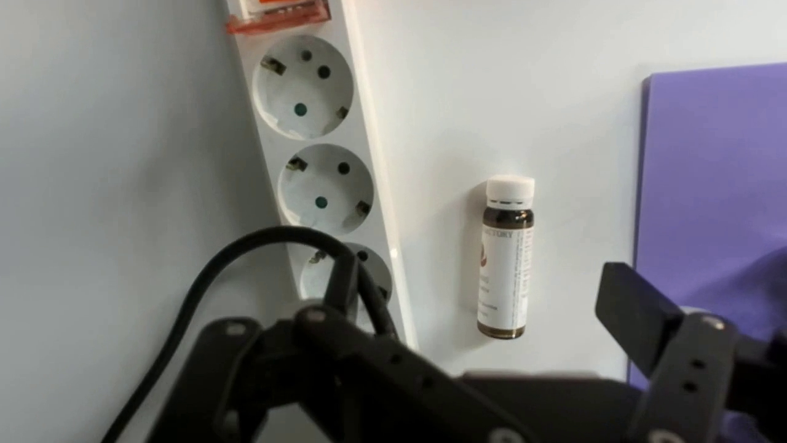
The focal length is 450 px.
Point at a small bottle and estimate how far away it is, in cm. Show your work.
Position in the image: (505, 271)
Edge pixels: (501, 339), (511, 175)
Size in the image = √((511 - 501)² + (339 - 175)²) = 164 px
Actual size ≈ 8.0 cm
Distance = focal length · actual size / size in the image = 450 · 8.0 / 164 = 22.0 cm
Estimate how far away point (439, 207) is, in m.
0.228
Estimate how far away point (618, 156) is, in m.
0.220
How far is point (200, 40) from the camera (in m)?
0.213
